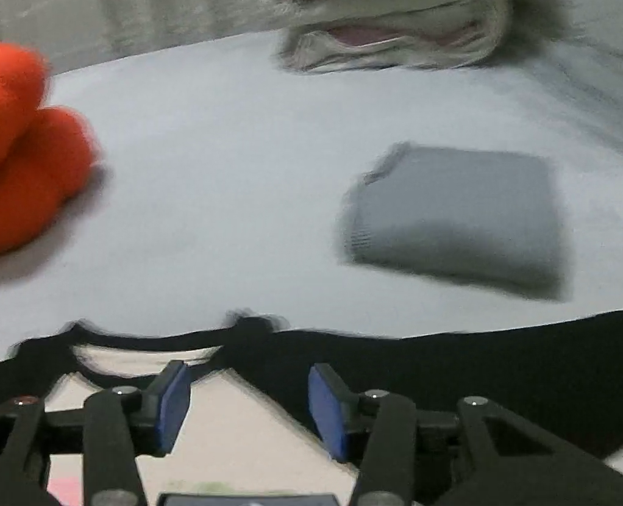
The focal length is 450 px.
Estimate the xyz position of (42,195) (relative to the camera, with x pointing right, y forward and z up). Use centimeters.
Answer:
(-31.9, 47.2, 7.1)

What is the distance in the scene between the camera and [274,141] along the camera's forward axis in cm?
59.9

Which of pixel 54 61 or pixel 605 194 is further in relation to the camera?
pixel 54 61

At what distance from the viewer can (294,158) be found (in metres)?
0.554

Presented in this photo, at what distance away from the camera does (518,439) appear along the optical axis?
79 mm

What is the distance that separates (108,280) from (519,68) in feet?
2.694

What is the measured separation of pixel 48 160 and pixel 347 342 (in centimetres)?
43.0

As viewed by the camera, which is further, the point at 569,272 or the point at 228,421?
the point at 569,272

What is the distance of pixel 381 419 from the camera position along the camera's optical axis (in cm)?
9.1

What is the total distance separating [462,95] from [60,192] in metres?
0.628

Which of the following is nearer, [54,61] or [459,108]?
[459,108]

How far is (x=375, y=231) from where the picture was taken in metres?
0.365

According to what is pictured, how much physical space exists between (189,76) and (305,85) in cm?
30.8

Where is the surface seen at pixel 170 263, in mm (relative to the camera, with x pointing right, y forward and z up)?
(-130, 404, -10)

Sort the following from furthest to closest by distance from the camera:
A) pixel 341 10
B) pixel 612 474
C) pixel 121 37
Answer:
pixel 121 37, pixel 341 10, pixel 612 474

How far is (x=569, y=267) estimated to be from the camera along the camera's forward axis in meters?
0.356

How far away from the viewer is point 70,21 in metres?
1.934

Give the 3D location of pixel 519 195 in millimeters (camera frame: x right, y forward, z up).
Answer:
(179, 358, 49)

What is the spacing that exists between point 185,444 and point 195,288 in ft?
0.499

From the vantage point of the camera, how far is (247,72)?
0.908 metres

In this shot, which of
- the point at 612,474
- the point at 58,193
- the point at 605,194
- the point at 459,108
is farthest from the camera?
the point at 459,108

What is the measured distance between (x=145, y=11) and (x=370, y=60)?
66.57 inches

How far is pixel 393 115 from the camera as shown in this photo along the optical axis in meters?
0.644
